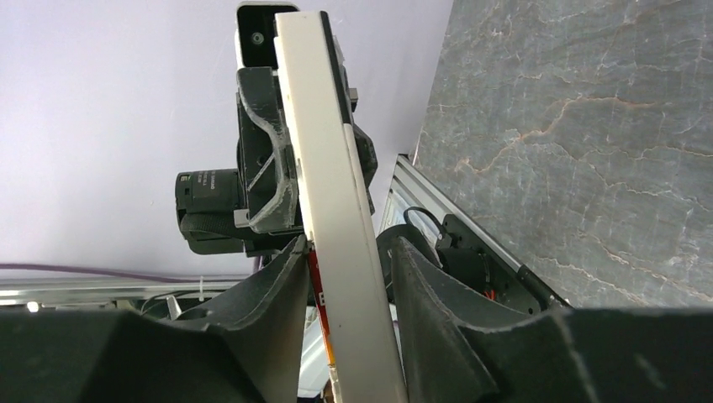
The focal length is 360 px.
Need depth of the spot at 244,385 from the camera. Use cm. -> It's 6.0 cm away.
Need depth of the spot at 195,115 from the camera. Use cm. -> It's 57.4 cm away.
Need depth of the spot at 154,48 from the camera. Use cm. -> It's 51.8 cm away.
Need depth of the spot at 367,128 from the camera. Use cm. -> It's 65.9 cm away.
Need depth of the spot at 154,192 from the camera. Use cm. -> It's 61.4 cm away.
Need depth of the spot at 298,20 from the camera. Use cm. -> It's 14.3 cm away.
